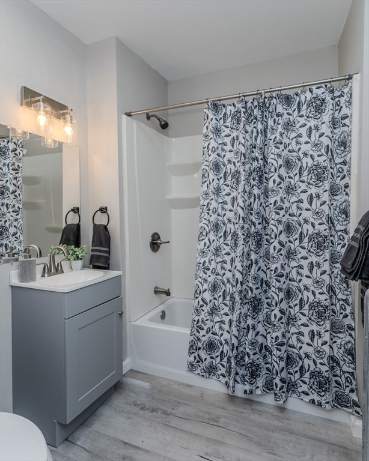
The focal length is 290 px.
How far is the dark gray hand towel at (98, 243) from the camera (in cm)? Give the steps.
Endpoints: (101, 224), (99, 268)
Real span ≈ 34.5 cm
Span in the image = √((101 - 99)² + (268 - 224)²) = 44 px
Depth = focal length × real span / span in the image = 290 × 34.5 / 44 = 227.4 cm
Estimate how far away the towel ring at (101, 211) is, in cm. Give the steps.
Endpoints: (106, 206), (106, 226)
Real span ≈ 15.9 cm
Span in the image = 226 - 206 = 20 px
Depth = focal length × real span / span in the image = 290 × 15.9 / 20 = 230.6 cm
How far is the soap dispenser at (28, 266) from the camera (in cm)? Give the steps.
Endpoints: (26, 254), (26, 283)
Real span ≈ 17.8 cm
Span in the image = 283 - 254 = 29 px
Depth = focal length × real span / span in the image = 290 × 17.8 / 29 = 178.0 cm
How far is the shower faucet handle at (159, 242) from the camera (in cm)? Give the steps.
Endpoints: (153, 252), (169, 240)
Real span ≈ 18.6 cm
Span in the image = √((169 - 153)² + (252 - 240)²) = 20 px
Depth = focal length × real span / span in the image = 290 × 18.6 / 20 = 269.7 cm
